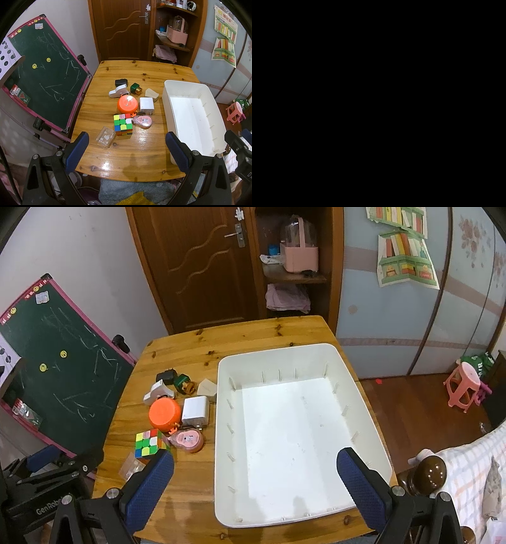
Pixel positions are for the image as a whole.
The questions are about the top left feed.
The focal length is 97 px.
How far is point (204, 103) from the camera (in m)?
0.358
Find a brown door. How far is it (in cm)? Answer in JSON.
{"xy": [123, 28], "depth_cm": 106.7}
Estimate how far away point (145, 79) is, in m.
0.486
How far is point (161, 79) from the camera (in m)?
0.487
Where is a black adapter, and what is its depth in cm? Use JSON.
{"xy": [121, 82], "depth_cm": 44.6}
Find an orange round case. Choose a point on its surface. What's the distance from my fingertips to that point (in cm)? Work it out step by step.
Where the fingertips would meet: at (125, 130), depth ≈ 13.1 cm
Orange round case: at (127, 104), depth ≈ 34.8 cm
Ahead = object depth − fingertip depth = 34.8 − 13.1 = 21.7 cm
Right of the fingertips ≈ 0.5 cm
Down from the fingertips ≈ -3.8 cm
Distance = √(ahead² + right² + down²) = √(21.7² + 0.5² + (-3.8)²) = 22.0 cm
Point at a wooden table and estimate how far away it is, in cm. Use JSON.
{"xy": [126, 161], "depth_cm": 27.5}
